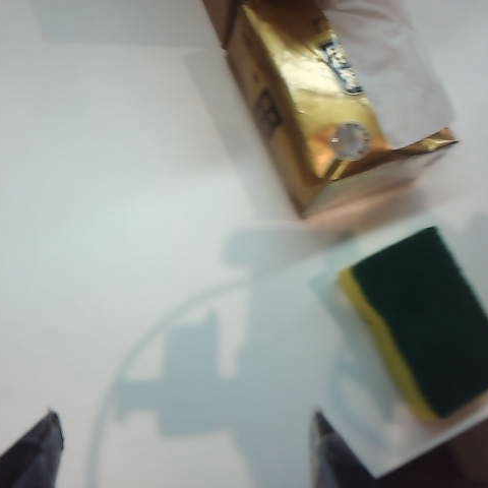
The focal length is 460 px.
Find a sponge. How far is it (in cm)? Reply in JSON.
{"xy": [440, 346], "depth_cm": 28.2}
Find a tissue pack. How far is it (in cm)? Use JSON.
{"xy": [314, 112], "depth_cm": 28.0}
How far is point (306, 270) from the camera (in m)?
0.314
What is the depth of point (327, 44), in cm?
28.7
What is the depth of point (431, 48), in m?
0.379
